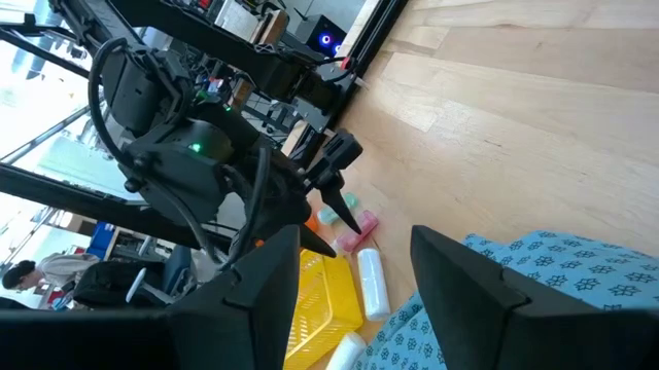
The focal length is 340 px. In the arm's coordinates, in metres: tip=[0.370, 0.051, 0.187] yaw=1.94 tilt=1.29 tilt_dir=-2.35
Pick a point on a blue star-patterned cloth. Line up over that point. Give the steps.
Blue star-patterned cloth: at (587, 269)
Where the gripper would land: (621, 342)
Offset right in the picture: about 0.022 m, after correcting for the viewing angle (in raw pixels, the point is left of the landing spot)
Offset up in the picture: about 0.016 m
Picture right, in the arm's axes = (cos(yaw), sin(yaw)) = (cos(1.94), sin(1.94)) = (-0.361, 0.933)
Picture up, in the arm's axes = (-sin(yaw), cos(yaw)) = (-0.933, -0.361)
Move = offset right * picture right + offset up * picture up = 0.022 * (-0.361, 0.933) + 0.016 * (-0.933, -0.361) = (-0.023, 0.015) m
Target = tip + move = (0.370, 0.051) + (-0.023, 0.015) = (0.347, 0.066) m
Distance to move = sqrt((-0.023)^2 + 0.015^2) = 0.027 m
Lined up before moving (within 0.02 m)? 0.027 >= 0.02, so no
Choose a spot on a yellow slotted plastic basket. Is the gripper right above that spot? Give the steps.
Yellow slotted plastic basket: at (313, 307)
Where the gripper would land: (621, 342)
Offset right in the picture: about -0.313 m
Offset up in the picture: about 0.110 m
Picture right, in the arm's axes = (cos(yaw), sin(yaw)) = (cos(1.94), sin(1.94)) = (-0.361, 0.933)
Picture up, in the arm's axes = (-sin(yaw), cos(yaw)) = (-0.933, -0.361)
Move = offset right * picture right + offset up * picture up = -0.313 * (-0.361, 0.933) + 0.110 * (-0.933, -0.361) = (0.010, -0.332) m
Target = tip + move = (0.370, 0.051) + (0.010, -0.332) = (0.380, -0.281) m
Distance to move = sqrt(0.010^2 + (-0.332)^2) = 0.332 m
Lined up (within 0.02 m)? 0.332 >= 0.02, so no
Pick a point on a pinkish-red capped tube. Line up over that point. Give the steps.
Pinkish-red capped tube: at (368, 221)
Where the gripper would land: (621, 342)
Offset right in the picture: about -0.190 m
Offset up in the picture: about 0.185 m
Picture right, in the arm's axes = (cos(yaw), sin(yaw)) = (cos(1.94), sin(1.94)) = (-0.361, 0.933)
Picture up, in the arm's axes = (-sin(yaw), cos(yaw)) = (-0.933, -0.361)
Move = offset right * picture right + offset up * picture up = -0.190 * (-0.361, 0.933) + 0.185 * (-0.933, -0.361) = (-0.104, -0.244) m
Target = tip + move = (0.370, 0.051) + (-0.104, -0.244) = (0.266, -0.193) m
Distance to move = sqrt((-0.104)^2 + (-0.244)^2) = 0.265 m
Lined up before moving (within 0.02 m)? 0.265 >= 0.02, so no
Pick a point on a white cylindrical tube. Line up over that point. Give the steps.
White cylindrical tube: at (372, 282)
Where the gripper would land: (621, 342)
Offset right in the picture: about -0.186 m
Offset up in the picture: about 0.100 m
Picture right, in the arm's axes = (cos(yaw), sin(yaw)) = (cos(1.94), sin(1.94)) = (-0.361, 0.933)
Picture up, in the arm's axes = (-sin(yaw), cos(yaw)) = (-0.933, -0.361)
Move = offset right * picture right + offset up * picture up = -0.186 * (-0.361, 0.933) + 0.100 * (-0.933, -0.361) = (-0.026, -0.210) m
Target = tip + move = (0.370, 0.051) + (-0.026, -0.210) = (0.344, -0.159) m
Distance to move = sqrt((-0.026)^2 + (-0.210)^2) = 0.212 m
Lined up before moving (within 0.02 m)? 0.212 >= 0.02, so no
